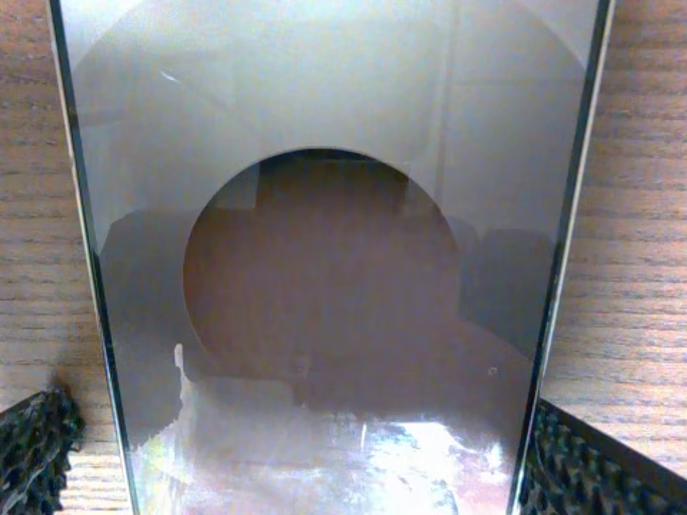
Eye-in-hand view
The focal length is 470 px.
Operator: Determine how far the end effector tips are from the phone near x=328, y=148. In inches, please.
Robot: 2.2 inches
